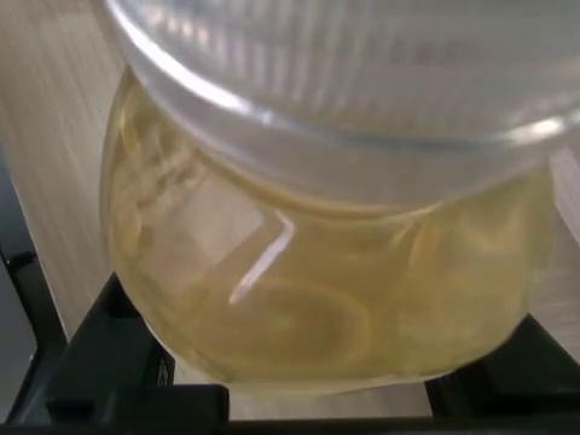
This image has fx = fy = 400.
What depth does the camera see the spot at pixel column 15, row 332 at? 0.749 metres
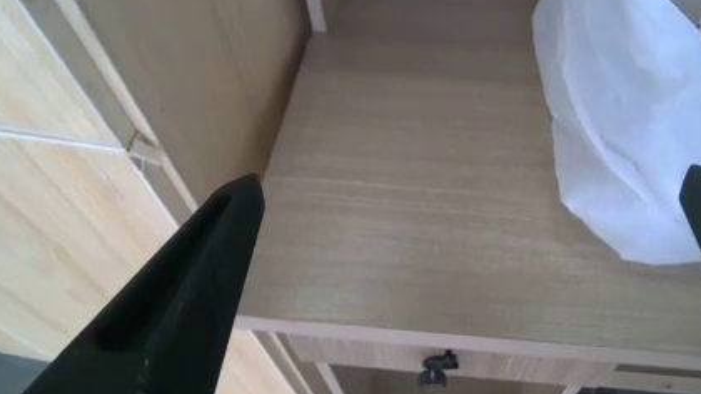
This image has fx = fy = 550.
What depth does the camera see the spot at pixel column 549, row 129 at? 0.480 metres
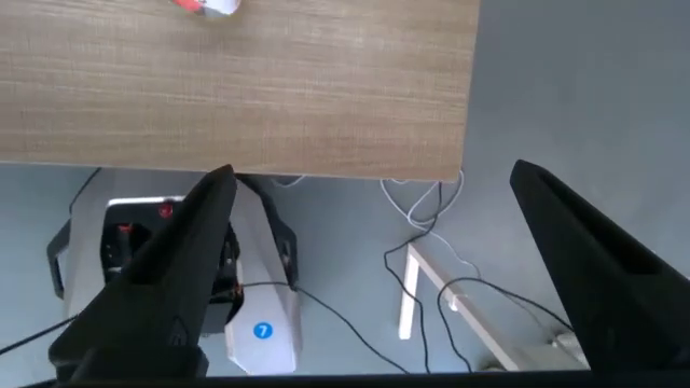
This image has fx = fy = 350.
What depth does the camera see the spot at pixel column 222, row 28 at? 0.299 metres
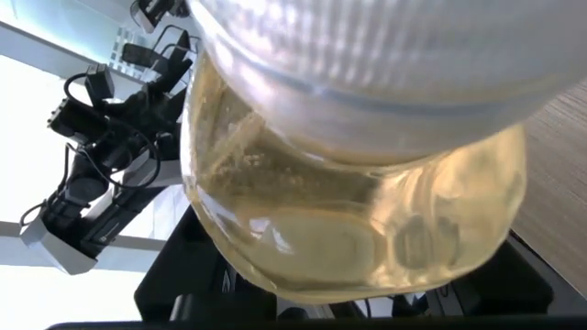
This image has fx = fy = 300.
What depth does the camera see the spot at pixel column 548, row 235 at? 0.314 metres
